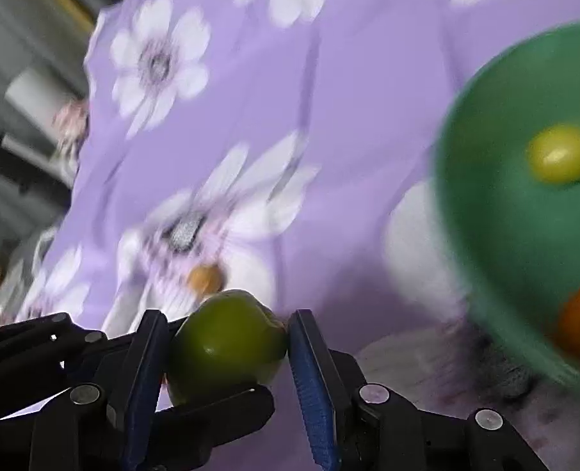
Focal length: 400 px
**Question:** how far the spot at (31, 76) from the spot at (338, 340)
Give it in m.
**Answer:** 1.282 metres

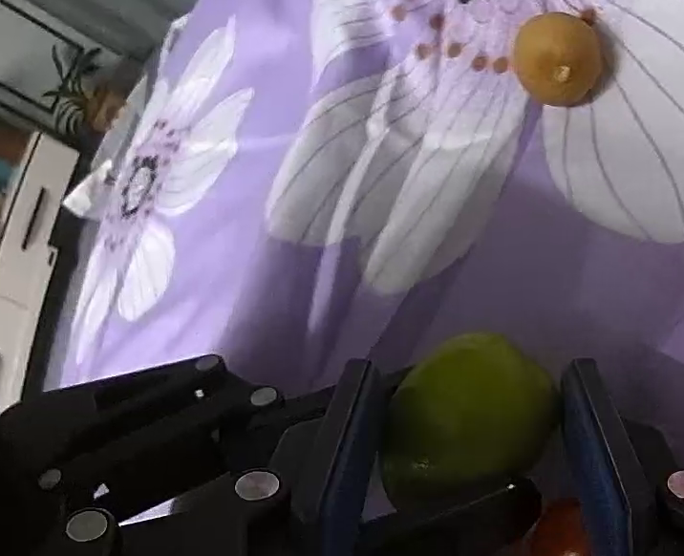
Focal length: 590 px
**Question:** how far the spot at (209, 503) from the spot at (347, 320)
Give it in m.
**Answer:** 0.117 metres

